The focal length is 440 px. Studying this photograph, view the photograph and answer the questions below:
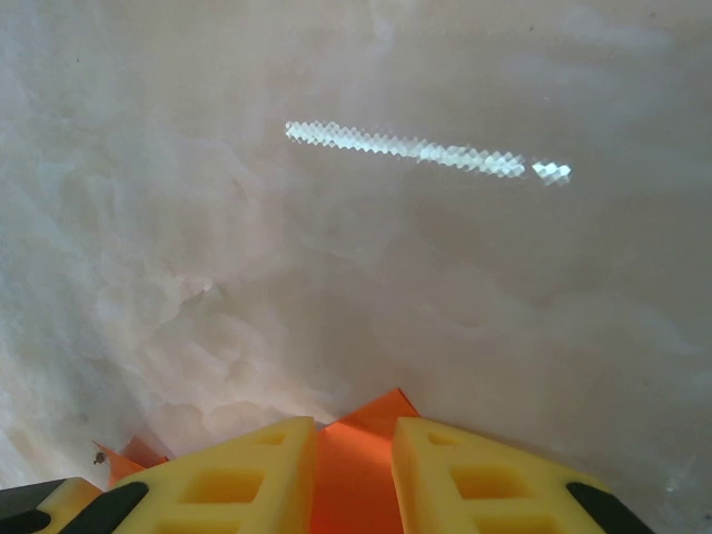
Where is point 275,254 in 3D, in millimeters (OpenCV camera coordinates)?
(-18, -4, 95)

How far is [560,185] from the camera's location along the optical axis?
64mm

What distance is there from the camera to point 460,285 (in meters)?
0.08

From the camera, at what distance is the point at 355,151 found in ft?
0.26

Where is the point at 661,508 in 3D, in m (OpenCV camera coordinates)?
(0.049, 0.038, 0.069)

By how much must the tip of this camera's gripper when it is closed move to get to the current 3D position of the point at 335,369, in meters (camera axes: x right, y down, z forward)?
(-0.005, -0.014, 0.002)

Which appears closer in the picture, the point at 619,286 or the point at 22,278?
the point at 619,286

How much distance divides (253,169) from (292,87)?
1.9cm

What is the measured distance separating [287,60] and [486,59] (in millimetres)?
37

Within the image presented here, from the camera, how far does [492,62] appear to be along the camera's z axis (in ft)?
0.21

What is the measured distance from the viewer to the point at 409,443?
0.08 meters

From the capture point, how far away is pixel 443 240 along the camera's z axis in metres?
0.07

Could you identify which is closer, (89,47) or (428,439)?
(428,439)

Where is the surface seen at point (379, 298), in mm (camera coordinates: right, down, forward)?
(5, 5, 84)

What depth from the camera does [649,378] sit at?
0.212 feet

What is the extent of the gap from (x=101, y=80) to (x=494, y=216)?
0.10 metres

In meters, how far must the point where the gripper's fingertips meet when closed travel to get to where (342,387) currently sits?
0.01

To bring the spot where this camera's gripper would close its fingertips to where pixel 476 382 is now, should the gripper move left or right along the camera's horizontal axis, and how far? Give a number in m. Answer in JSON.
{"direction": "right", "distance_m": 0.021}

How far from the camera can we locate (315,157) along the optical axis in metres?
0.08

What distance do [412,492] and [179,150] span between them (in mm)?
87

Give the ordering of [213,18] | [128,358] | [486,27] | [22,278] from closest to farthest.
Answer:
[486,27] → [213,18] → [128,358] → [22,278]

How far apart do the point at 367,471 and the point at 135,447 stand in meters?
0.10

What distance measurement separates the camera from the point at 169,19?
0.300 feet

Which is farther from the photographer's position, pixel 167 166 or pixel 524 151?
pixel 167 166

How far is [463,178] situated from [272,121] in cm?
4.0

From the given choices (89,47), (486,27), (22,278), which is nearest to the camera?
(486,27)

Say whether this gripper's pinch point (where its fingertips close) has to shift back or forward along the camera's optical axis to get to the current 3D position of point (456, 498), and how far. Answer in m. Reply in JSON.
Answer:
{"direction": "back", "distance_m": 0.034}
